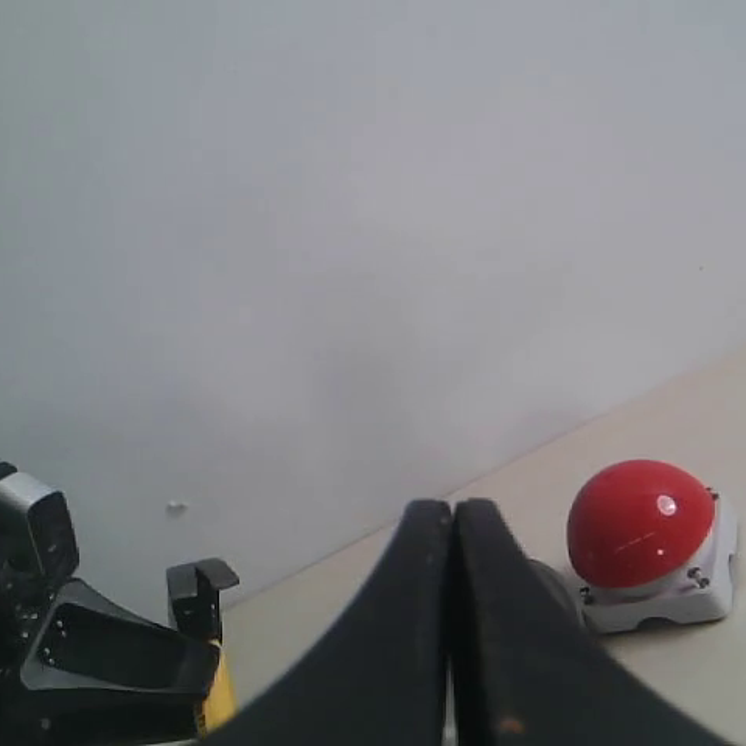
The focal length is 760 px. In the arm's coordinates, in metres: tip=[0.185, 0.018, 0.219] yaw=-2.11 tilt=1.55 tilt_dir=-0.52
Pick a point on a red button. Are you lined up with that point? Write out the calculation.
Red button: at (642, 513)
Going straight down, the gripper lands: below the picture
Offset right in the picture ≈ -0.001 m
Offset up in the picture ≈ 0.277 m
Picture right, in the arm's axes = (cos(yaw), sin(yaw)) = (cos(-2.11), sin(-2.11)) = (-0.513, -0.858)
Picture up, in the arm's axes = (-sin(yaw), cos(yaw)) = (0.858, -0.513)
Move = offset right × picture right + offset up × picture up = -0.001 × (-0.513, -0.858) + 0.277 × (0.858, -0.513) = (0.238, -0.141) m
Goal = tip + move = (0.185, 0.018) + (0.238, -0.141) = (0.423, -0.123) m
Distance to move = √(0.238² + (-0.141)²) = 0.277 m
Lined up (within 0.02 m)? 0.277 ≥ 0.02, so no
